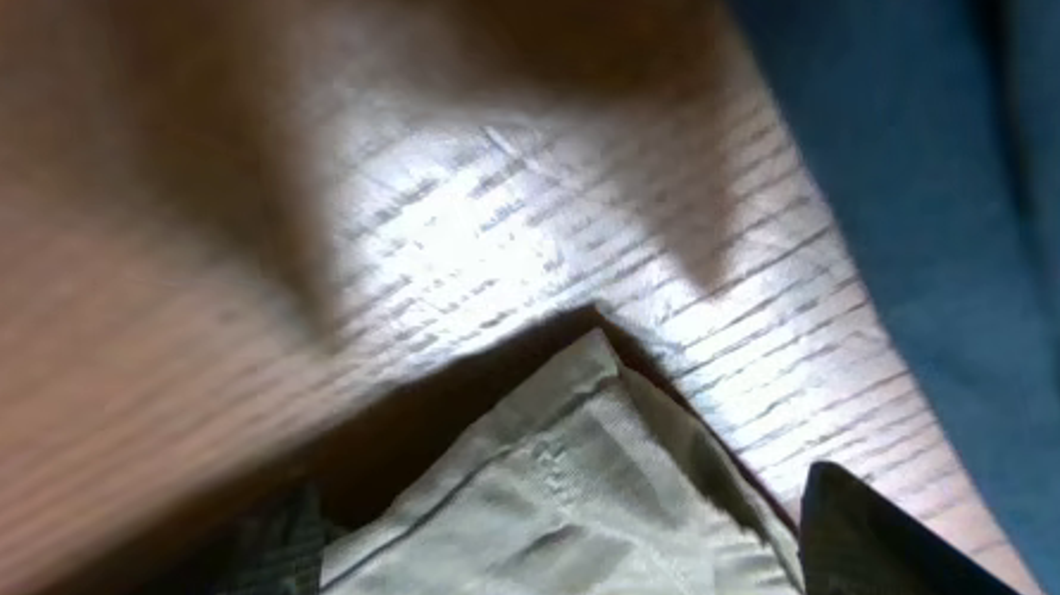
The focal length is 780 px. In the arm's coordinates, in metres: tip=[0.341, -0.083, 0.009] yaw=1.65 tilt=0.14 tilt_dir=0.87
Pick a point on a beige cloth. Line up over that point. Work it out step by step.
Beige cloth: at (580, 555)
Going straight down, the gripper lands at: (545, 463)
Offset right in the picture ≈ 0.006 m
Offset up in the picture ≈ -0.023 m
Picture right, in the arm's axes = (cos(yaw), sin(yaw)) = (cos(1.65), sin(1.65)) = (-0.079, 0.997)
Picture up, in the arm's axes = (-sin(yaw), cos(yaw)) = (-0.997, -0.079)
Move = offset right × picture right + offset up × picture up = 0.006 × (-0.079, 0.997) + (-0.023) × (-0.997, -0.079) = (0.022, 0.008) m
New position = tip + move = (0.341, -0.083) + (0.022, 0.008) = (0.363, -0.075) m
Distance to move = √(0.022² + 0.008²) = 0.023 m
Lined up before moving (within 0.02 m)? 0.023 ≥ 0.02, so no
